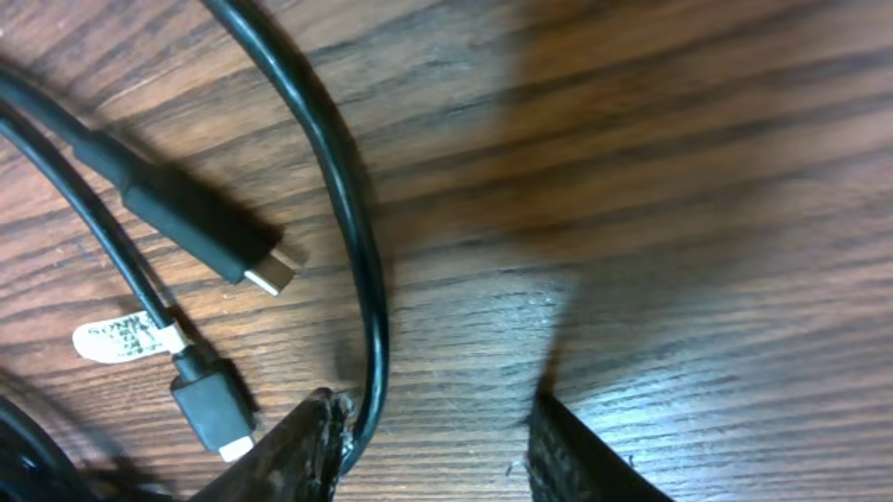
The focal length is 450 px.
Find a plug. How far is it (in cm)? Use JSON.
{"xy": [209, 398], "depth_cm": 10.6}
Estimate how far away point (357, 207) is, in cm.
7.7
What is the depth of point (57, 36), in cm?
7.4
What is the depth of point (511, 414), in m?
0.098
